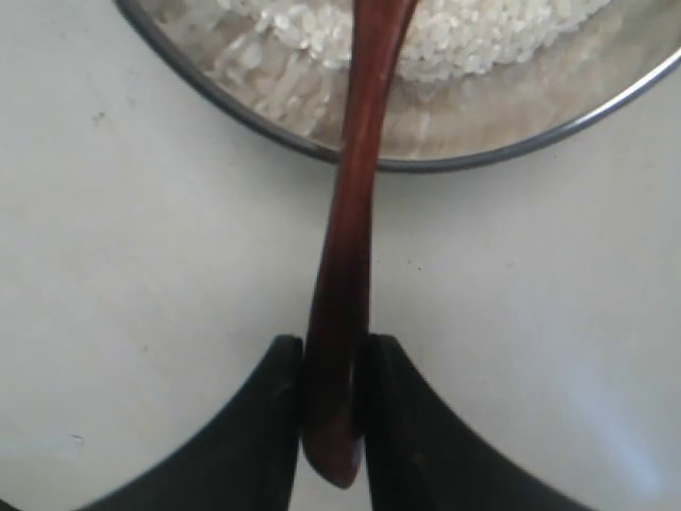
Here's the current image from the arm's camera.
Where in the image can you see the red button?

red button not visible

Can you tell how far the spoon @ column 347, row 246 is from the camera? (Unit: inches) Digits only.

3.9

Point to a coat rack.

can't see any coat rack

